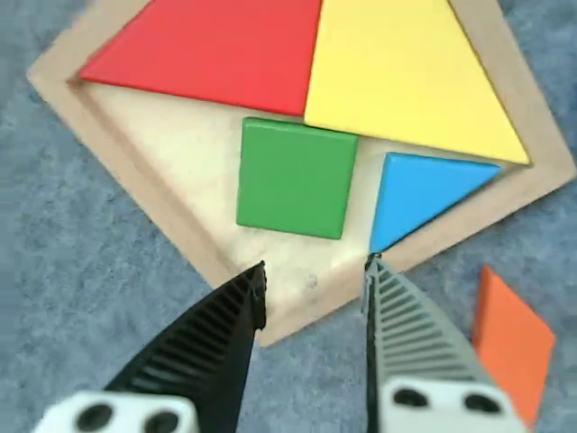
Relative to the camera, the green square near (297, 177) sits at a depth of 0.129 m.
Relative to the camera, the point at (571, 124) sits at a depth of 0.126 m.
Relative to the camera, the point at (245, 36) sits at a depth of 0.114 m.
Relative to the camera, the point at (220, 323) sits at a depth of 0.101 m.
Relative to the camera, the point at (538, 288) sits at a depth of 0.146 m.
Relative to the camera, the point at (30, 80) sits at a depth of 0.125 m.
